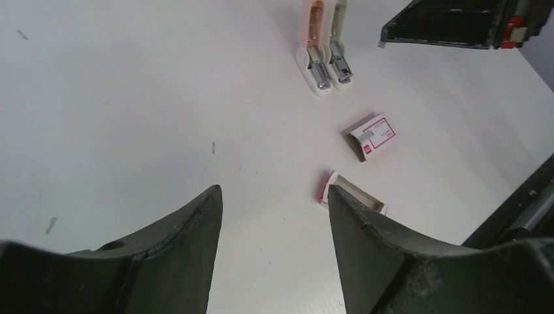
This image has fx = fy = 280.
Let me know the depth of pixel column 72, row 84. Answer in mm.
264 mm
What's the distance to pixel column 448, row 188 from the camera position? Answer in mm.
366 mm
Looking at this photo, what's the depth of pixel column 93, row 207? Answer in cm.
23.3 cm
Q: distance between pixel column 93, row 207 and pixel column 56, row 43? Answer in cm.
17.1 cm
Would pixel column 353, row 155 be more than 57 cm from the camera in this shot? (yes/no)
no
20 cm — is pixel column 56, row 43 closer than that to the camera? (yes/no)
no
